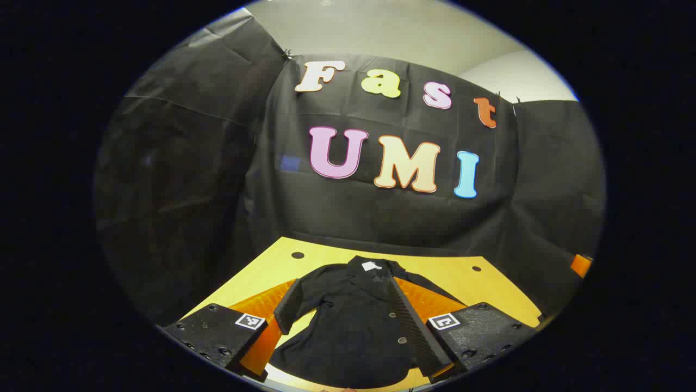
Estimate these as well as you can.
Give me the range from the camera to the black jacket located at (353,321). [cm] 32.1
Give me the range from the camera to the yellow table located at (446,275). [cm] 55.0
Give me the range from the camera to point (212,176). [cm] 53.8
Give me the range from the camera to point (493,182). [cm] 75.2
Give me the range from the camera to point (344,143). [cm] 82.5
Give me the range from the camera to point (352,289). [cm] 45.8
